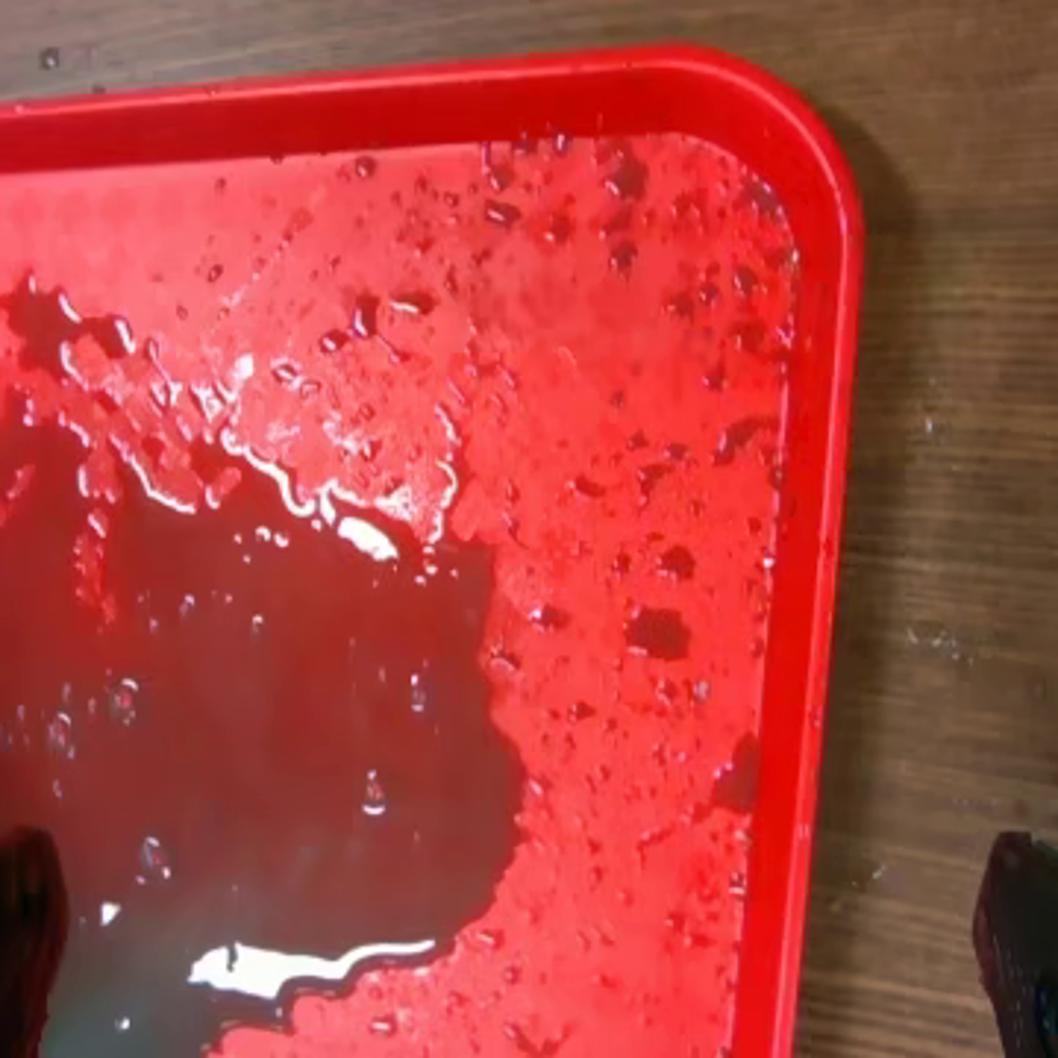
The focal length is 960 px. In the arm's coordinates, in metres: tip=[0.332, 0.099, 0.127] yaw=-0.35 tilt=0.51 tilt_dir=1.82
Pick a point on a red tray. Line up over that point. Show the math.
Red tray: pixel (598, 368)
Where the gripper would land: (698, 669)
Error right in the image ≈ -0.025 m
Error up in the image ≈ 0.072 m
Image right, in the arm's axes = (cos(yaw), sin(yaw)) = (cos(-0.35), sin(-0.35)) = (0.939, -0.343)
Image up, in the arm's axes = (-sin(yaw), cos(yaw)) = (0.343, 0.939)
Move = error right × image right + error up × image up = -0.025 × (0.939, -0.343) + 0.072 × (0.343, 0.939) = (0.001, 0.076) m
New position = tip + move = (0.332, 0.099) + (0.001, 0.076) = (0.333, 0.175) m
Distance to move = √(0.001² + 0.076²) = 0.076 m
Already lined up (within 0.02 m)? 0.076 ≥ 0.02, so no
